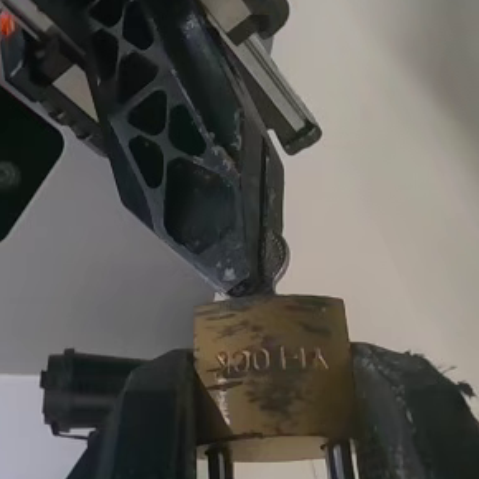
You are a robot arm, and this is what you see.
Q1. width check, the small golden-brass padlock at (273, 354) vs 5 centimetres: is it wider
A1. nope

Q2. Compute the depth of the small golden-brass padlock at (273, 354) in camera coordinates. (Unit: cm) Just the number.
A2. 9.3

